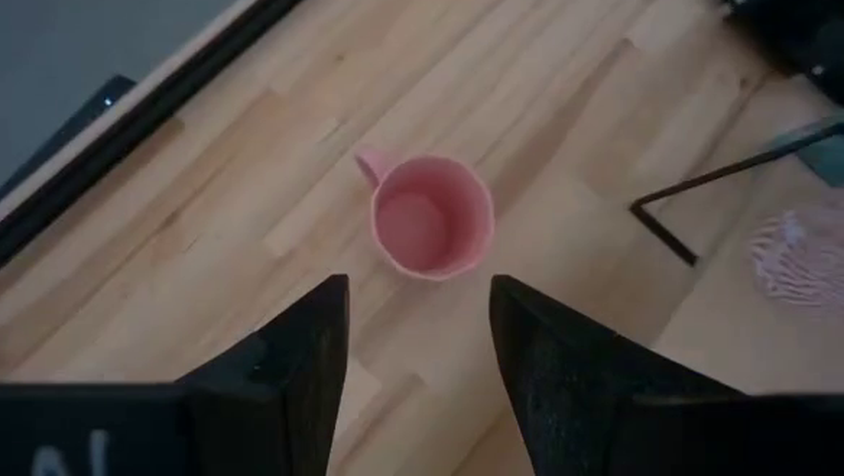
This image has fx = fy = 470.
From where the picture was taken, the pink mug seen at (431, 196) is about 41 centimetres away.
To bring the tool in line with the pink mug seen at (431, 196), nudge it right.
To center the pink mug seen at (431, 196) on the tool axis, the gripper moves 3 centimetres right and 6 centimetres down.
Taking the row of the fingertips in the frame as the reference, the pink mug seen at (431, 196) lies above it.
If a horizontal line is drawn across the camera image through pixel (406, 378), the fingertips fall above it.
